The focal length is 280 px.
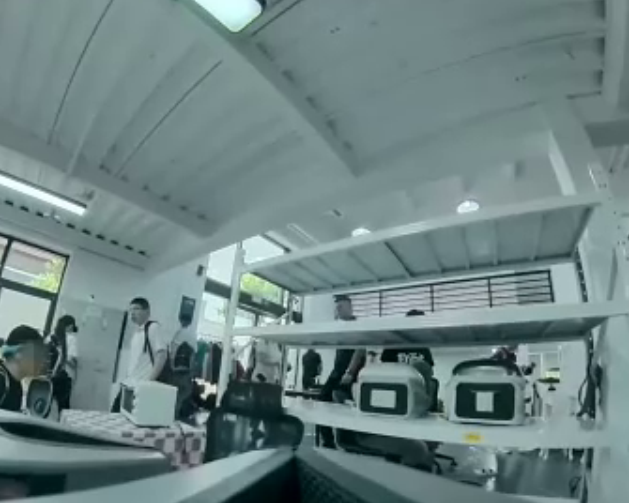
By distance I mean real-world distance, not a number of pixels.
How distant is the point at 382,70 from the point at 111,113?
6.757 feet

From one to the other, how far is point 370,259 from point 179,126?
6.044ft

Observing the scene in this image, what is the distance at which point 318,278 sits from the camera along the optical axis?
2.063 meters

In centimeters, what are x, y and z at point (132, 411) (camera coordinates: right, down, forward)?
(-108.7, 92.3, 131.9)

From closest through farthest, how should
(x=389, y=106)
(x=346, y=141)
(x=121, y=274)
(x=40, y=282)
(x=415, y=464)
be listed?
(x=415, y=464) → (x=389, y=106) → (x=346, y=141) → (x=40, y=282) → (x=121, y=274)

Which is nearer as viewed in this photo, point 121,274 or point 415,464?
point 415,464

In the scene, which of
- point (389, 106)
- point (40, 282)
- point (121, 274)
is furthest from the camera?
point (121, 274)

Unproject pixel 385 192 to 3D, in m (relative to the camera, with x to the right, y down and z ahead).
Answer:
(0.575, -0.484, 2.306)

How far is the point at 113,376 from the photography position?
3067 mm

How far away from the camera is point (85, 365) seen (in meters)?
2.823

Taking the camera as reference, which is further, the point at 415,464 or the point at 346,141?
the point at 346,141

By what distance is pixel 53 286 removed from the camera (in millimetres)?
3148

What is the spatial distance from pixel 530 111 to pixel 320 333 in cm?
212.9

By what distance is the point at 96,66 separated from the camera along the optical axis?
1.575 m

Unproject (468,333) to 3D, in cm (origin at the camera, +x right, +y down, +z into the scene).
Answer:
(77.8, 38.5, 130.1)

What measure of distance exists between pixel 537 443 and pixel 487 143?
1.912 metres

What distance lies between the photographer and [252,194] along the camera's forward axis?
293.7cm

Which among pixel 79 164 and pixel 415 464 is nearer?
pixel 415 464

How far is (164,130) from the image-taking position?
216.4 cm

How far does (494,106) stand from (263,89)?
5.278 ft

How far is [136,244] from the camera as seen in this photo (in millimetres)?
4029

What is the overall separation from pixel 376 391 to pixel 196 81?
2.237 metres

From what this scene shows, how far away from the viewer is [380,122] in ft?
7.055
